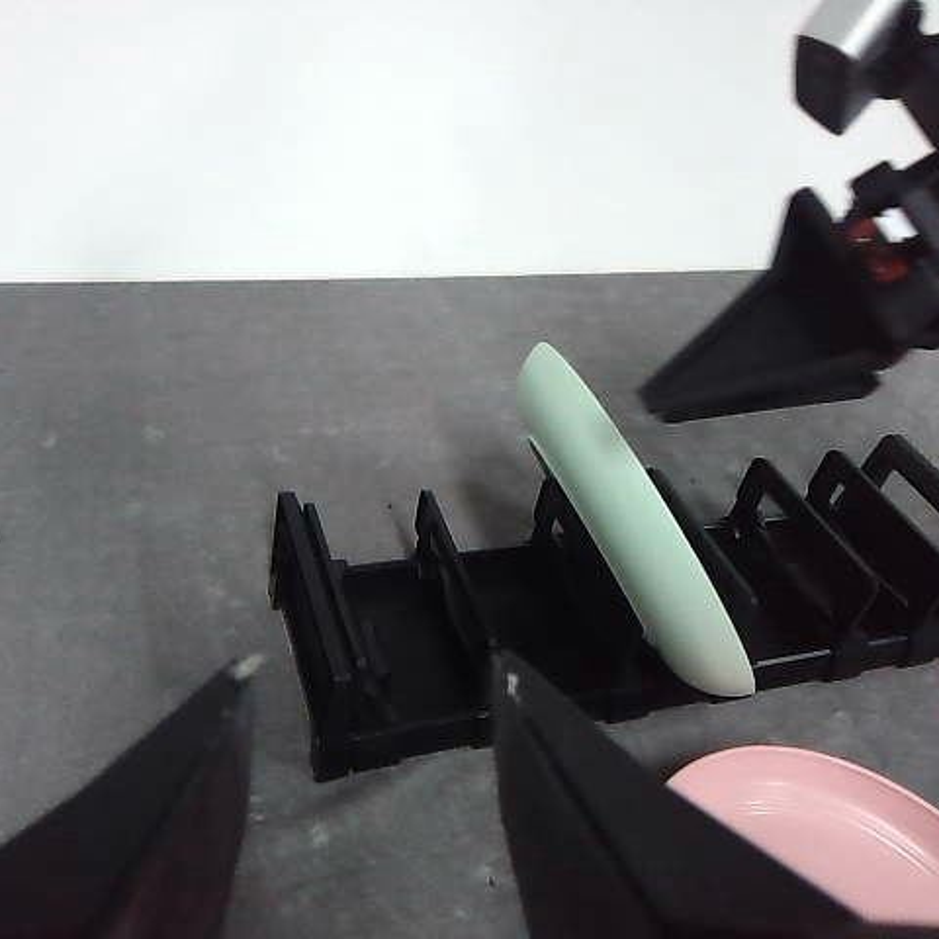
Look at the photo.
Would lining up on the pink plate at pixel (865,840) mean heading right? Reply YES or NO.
YES.
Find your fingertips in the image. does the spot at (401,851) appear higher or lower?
The spot at (401,851) is lower in the image.
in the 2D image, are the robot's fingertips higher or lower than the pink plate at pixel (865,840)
The robot's fingertips are higher in the 2D image.
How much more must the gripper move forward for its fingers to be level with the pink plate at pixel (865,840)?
Close to 23.6 cm.
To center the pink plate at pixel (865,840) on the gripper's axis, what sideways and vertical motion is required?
Move 23.6 cm right and 24.7 cm down.
